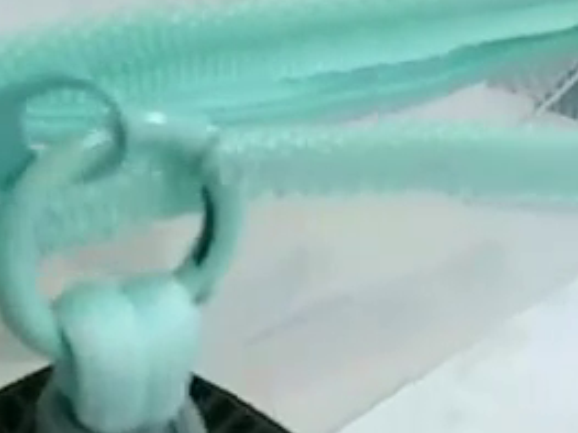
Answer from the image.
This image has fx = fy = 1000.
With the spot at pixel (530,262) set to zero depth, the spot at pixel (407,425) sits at -6.6 cm.
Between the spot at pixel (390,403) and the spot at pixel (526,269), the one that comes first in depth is the spot at pixel (390,403).
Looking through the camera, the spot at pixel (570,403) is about 35.5 cm away.
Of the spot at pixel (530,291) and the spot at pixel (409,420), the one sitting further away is the spot at pixel (530,291).
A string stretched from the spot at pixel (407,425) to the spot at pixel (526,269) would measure 9.3 cm.
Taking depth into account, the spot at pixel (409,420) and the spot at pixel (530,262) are 9.6 cm apart.
